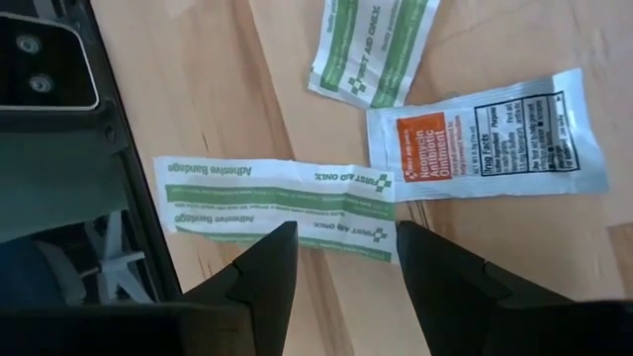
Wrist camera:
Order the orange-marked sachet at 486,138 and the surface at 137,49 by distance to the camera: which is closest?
The orange-marked sachet at 486,138 is the nearer one.
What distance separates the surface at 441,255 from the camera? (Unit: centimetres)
Close to 7.8 cm.
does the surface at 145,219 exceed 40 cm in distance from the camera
no
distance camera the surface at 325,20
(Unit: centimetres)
It's 10.5 cm away.
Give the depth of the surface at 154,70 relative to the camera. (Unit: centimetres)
I'd say 14.9 cm.
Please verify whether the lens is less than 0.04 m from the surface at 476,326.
no
